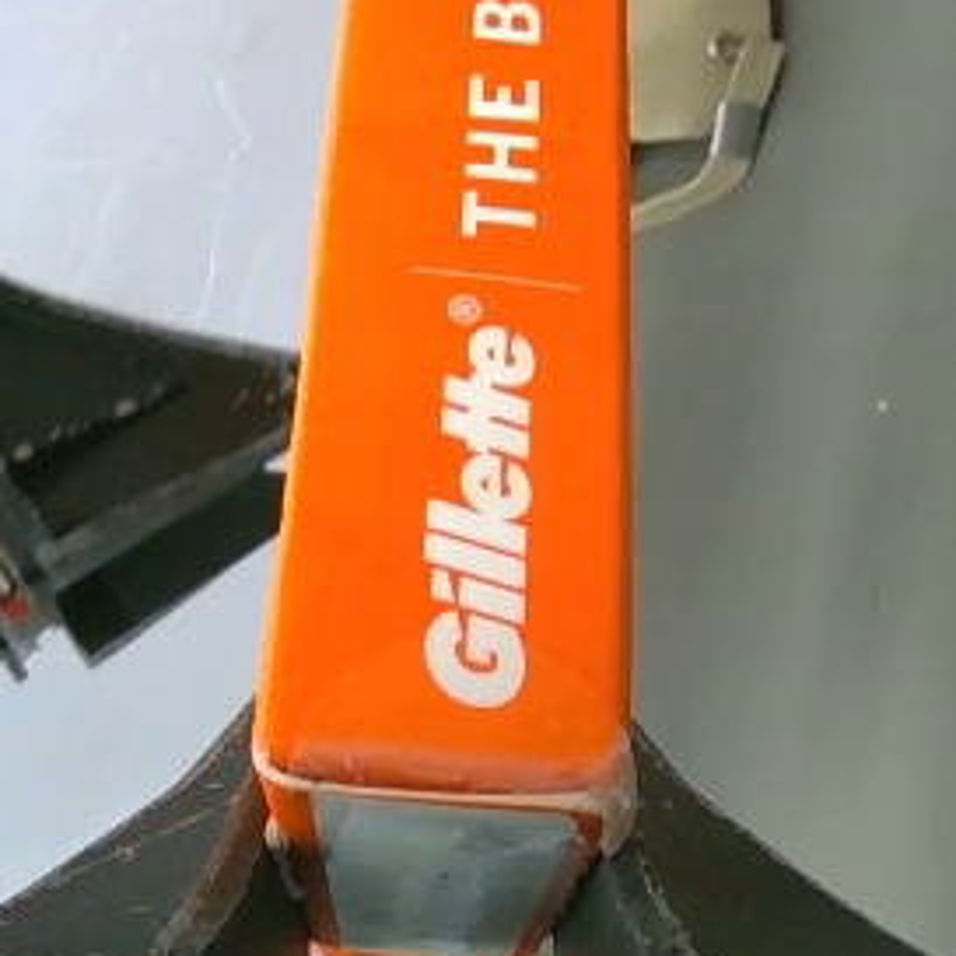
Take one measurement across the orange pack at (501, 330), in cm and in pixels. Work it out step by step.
Physical size ≈ 2.3 cm
Edges: (309, 330), (628, 330)
Size in the image = 628 - 309 = 319 px
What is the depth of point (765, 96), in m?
0.510
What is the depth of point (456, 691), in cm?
8.8
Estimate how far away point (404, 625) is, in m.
0.090
